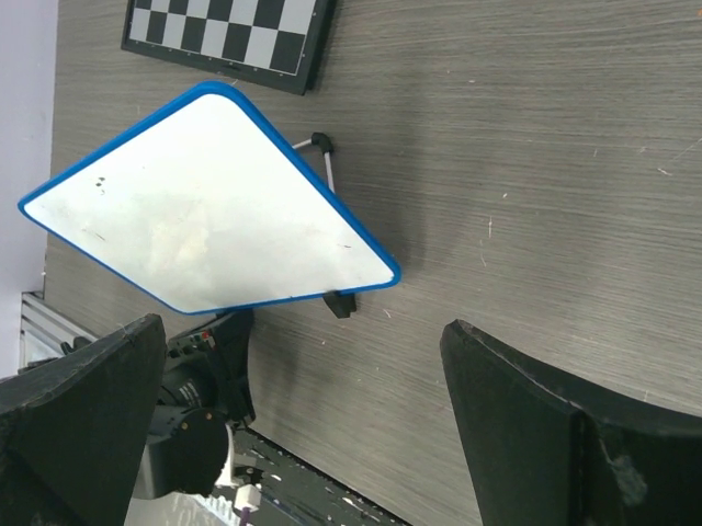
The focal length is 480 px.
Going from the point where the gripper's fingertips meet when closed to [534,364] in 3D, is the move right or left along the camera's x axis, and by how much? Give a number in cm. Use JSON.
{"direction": "right", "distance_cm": 5.5}

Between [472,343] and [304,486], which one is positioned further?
[304,486]

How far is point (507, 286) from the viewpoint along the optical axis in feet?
1.19

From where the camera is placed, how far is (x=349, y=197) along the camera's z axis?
433mm

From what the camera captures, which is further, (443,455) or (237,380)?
(237,380)

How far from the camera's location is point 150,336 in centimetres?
13.2

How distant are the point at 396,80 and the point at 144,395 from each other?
0.35m

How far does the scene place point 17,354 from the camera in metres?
0.84

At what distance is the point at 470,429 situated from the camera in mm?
126

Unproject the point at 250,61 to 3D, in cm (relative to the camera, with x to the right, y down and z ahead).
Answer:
(-9.9, -19.9, 46.3)

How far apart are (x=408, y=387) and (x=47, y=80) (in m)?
0.76

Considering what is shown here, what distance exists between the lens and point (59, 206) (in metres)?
0.39

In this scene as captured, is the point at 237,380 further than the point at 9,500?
Yes

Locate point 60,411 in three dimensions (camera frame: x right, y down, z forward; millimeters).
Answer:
(-53, 27, 82)

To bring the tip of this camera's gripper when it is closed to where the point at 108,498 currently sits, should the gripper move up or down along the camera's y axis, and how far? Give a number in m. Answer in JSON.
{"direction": "down", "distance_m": 0.034}

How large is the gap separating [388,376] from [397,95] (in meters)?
0.24

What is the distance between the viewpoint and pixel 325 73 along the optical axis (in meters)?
0.44

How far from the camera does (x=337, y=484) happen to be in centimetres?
46.0

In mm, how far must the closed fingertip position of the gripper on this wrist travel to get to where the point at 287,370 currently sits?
352

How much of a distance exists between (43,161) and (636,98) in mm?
851

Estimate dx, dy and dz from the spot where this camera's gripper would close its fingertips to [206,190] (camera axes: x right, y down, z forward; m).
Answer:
(-0.087, -0.072, 0.181)

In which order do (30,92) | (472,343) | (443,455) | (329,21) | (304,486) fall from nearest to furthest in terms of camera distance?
(472,343)
(443,455)
(329,21)
(304,486)
(30,92)

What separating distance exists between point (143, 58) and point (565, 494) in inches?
26.15

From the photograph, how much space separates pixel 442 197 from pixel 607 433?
0.33m

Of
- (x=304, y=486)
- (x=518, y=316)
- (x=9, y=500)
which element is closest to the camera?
(x=9, y=500)

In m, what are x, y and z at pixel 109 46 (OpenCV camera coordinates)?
(-0.334, -0.299, 0.629)

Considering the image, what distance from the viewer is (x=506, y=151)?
358 millimetres
